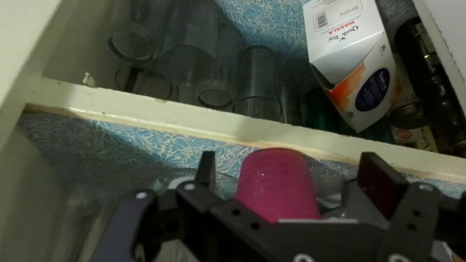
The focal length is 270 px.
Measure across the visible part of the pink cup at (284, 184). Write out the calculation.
True size ≈ 6.1 cm
Edge pixels: (237, 188), (313, 182)
Apparent size = √((313 - 237)² + (188 - 182)²) = 76 px
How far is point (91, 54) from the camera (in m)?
0.311
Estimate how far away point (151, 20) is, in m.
0.364
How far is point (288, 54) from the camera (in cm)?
52.9
